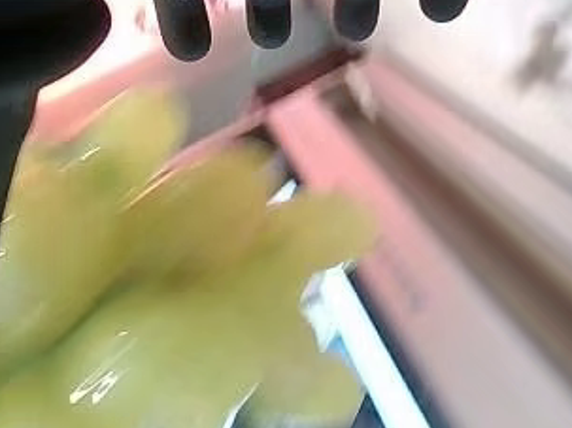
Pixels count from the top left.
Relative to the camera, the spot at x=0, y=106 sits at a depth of 0.061 m.
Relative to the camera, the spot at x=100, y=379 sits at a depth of 0.123 m.
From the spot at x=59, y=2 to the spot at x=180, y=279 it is 0.077 m.
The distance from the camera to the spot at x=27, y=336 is 0.126 m.
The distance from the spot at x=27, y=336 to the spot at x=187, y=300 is 0.033 m.
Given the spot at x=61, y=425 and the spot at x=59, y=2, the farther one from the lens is the spot at x=61, y=425.
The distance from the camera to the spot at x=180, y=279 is 0.130 m.
